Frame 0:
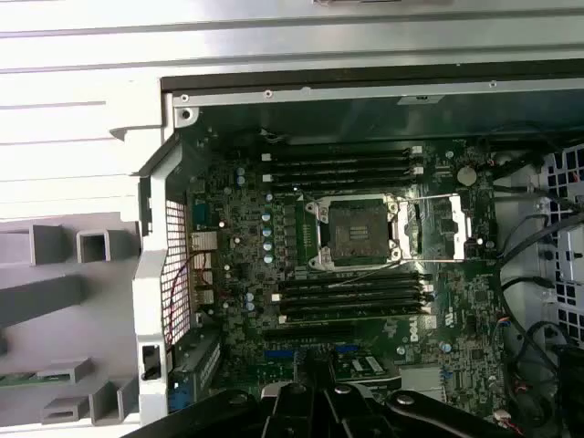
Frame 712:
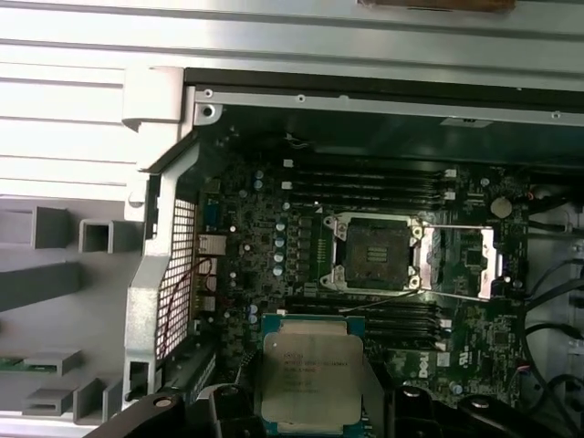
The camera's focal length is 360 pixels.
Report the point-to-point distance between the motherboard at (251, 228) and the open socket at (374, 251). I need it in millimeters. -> 117
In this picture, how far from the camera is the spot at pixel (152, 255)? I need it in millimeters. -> 203
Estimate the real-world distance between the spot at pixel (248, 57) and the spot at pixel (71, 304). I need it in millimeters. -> 304
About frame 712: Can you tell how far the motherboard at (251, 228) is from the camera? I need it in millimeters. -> 341
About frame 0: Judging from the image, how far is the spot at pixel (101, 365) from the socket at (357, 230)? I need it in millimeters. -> 296
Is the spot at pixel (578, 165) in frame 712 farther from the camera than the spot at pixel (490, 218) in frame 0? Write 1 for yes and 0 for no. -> 0
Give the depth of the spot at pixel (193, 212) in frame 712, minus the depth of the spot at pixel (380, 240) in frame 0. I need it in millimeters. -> -59
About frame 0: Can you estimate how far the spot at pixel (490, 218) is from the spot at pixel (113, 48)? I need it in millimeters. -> 435
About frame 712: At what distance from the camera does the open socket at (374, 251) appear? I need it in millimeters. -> 338
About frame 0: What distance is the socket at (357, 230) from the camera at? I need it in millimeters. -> 362
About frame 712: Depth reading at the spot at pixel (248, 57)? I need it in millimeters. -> 365
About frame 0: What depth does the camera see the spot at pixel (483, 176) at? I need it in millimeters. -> 369
